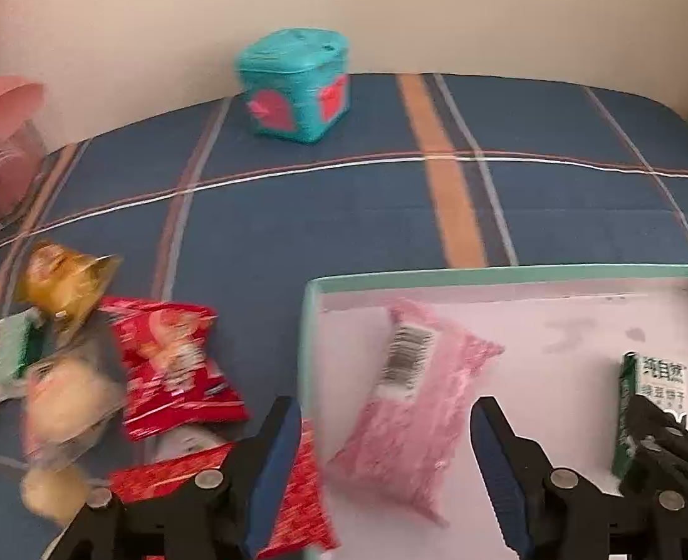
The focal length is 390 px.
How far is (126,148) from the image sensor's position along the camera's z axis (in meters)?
0.359

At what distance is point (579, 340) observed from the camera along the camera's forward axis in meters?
0.203

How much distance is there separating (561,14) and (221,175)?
407mm

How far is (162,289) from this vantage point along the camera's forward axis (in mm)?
249

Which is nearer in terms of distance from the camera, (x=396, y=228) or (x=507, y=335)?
(x=507, y=335)

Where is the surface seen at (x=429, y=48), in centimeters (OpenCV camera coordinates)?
(8.7, -25.8, 36.4)

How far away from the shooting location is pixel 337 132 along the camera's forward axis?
1.076 feet

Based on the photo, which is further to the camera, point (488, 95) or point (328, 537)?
point (488, 95)

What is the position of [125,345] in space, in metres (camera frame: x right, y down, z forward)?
(-0.116, 0.032, 0.179)

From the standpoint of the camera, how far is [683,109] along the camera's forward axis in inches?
14.88

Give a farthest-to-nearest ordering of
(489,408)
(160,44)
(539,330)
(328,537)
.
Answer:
(160,44) > (539,330) > (328,537) > (489,408)

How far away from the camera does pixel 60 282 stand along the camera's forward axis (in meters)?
0.218

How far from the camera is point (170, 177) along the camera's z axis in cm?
31.4

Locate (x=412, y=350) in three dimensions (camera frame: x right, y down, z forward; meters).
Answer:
(0.032, 0.032, 0.175)

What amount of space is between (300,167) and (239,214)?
0.210ft

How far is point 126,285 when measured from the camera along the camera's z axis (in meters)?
0.254

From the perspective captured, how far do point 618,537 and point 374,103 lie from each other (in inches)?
14.91

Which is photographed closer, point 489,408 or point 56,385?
point 489,408

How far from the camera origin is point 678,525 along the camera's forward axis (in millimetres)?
41

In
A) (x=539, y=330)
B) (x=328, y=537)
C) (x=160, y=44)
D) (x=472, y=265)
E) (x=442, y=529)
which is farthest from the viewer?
(x=160, y=44)

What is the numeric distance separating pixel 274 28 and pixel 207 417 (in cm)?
36.8

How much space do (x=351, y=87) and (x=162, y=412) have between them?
351mm

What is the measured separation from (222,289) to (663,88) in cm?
61.6
